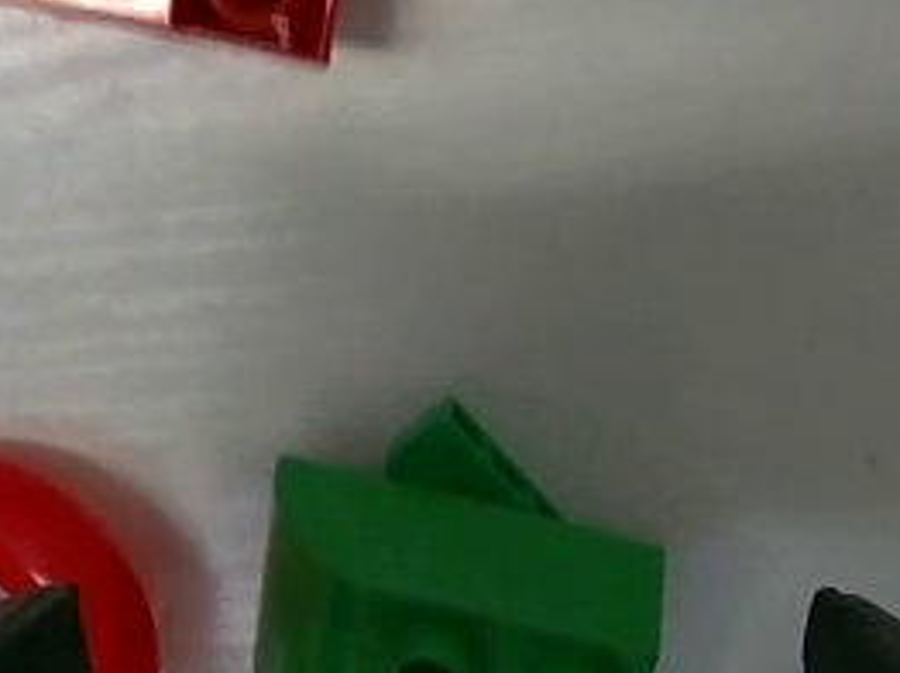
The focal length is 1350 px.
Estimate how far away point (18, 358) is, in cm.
16.8
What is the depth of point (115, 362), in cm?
16.7
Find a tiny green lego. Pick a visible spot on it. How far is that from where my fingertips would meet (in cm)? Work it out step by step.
Where the fingertips would meet: pixel (440, 627), depth ≈ 14.9 cm
Tiny green lego: pixel (451, 643), depth ≈ 14.6 cm
Ahead = object depth - fingertip depth = 14.6 - 14.9 = -0.3 cm
Right of the fingertips ≈ 0.1 cm
Down from the fingertips ≈ 0.1 cm
Straight-line distance = √(ahead² + right² + down²) = √((-0.3)² + 0.1² + 0.1²) = 0.3 cm
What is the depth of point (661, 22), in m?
0.15
